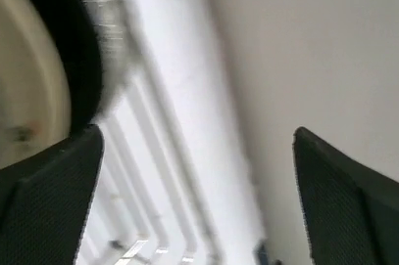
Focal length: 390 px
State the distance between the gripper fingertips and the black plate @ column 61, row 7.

Around 9.0 cm, I'd say.

